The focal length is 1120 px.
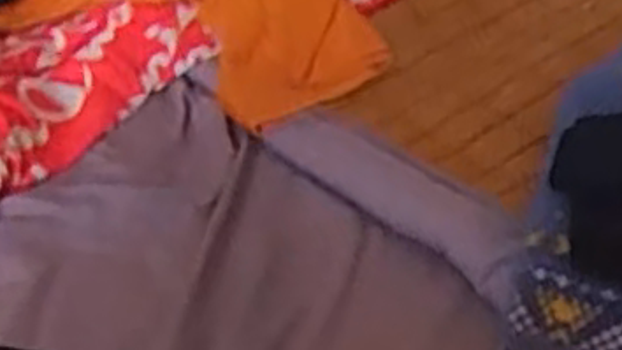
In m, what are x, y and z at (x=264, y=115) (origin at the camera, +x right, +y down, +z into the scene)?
(-0.037, -0.048, 0.898)

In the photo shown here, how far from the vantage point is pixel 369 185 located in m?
0.824

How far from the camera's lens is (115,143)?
2.980 feet

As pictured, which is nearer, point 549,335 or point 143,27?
point 549,335

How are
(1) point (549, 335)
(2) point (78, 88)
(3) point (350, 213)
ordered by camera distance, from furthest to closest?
1. (2) point (78, 88)
2. (3) point (350, 213)
3. (1) point (549, 335)

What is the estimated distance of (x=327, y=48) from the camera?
0.971 m

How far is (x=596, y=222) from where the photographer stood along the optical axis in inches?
26.60

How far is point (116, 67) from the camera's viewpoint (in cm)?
95.0

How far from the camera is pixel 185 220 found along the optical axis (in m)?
0.849

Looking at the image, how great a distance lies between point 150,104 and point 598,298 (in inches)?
16.86

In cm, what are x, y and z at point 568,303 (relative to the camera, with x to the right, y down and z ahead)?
(14.8, 7.4, 65.7)

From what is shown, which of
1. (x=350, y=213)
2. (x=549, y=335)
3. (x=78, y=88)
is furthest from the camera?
(x=78, y=88)

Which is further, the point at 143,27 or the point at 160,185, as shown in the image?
the point at 143,27

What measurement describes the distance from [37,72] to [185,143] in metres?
0.144

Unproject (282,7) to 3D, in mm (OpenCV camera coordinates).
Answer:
(-25, -147, 983)

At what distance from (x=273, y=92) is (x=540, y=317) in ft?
1.063

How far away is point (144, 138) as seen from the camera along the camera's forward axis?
91.5 centimetres

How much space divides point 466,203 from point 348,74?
202mm

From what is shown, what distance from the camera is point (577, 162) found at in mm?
695

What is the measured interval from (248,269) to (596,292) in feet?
0.914

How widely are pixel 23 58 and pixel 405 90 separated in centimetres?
31.8

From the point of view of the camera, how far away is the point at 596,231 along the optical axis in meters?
0.675
